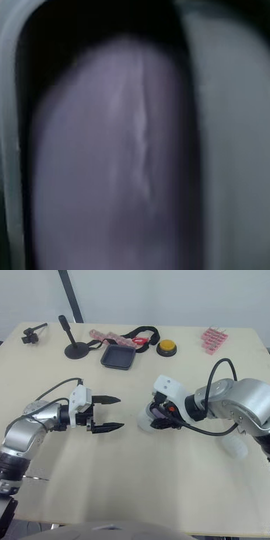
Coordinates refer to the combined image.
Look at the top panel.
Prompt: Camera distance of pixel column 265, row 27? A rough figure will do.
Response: 7 cm

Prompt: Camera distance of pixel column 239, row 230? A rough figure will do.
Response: 6 cm

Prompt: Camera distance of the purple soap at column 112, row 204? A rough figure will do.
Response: 6 cm

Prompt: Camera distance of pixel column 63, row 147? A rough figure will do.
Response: 6 cm

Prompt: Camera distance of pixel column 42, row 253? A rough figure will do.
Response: 7 cm

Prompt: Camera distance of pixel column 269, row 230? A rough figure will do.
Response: 6 cm

